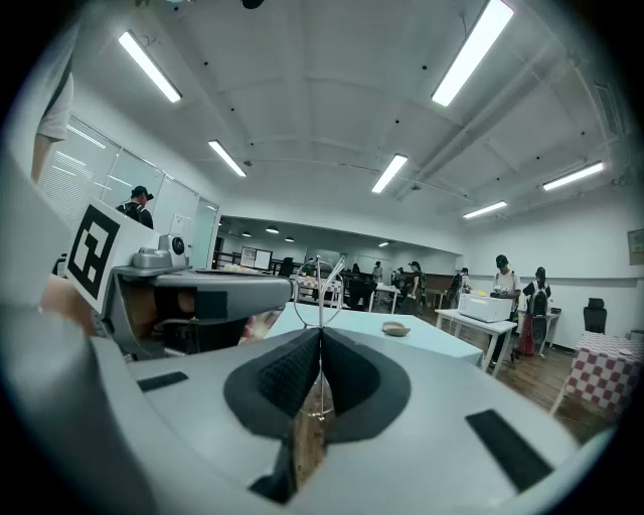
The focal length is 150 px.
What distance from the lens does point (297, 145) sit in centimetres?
292.2

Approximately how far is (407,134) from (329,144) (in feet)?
5.05

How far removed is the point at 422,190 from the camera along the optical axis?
3.45 metres

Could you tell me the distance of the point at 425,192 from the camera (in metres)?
3.48

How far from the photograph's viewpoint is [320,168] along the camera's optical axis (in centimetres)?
367.1

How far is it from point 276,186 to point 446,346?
4625mm

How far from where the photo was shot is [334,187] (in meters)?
4.04

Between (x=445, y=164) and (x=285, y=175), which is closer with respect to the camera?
(x=445, y=164)

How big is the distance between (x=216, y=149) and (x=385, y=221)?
14.107ft

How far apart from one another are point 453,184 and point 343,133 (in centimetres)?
281.6

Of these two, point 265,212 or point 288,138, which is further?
point 265,212

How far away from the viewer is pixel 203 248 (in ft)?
12.04

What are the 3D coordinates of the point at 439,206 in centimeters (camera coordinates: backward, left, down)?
(-392.4, -368.4, -151.3)

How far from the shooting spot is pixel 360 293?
2803 mm

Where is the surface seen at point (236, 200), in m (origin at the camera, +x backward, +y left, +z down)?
(-3.992, 2.476, -1.602)

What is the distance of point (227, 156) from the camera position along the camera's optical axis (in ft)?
7.31

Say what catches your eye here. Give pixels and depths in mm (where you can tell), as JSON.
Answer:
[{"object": "case", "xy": [395, 329], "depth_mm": 807}, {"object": "glasses", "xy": [320, 286]}]

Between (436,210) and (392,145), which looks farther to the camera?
(436,210)
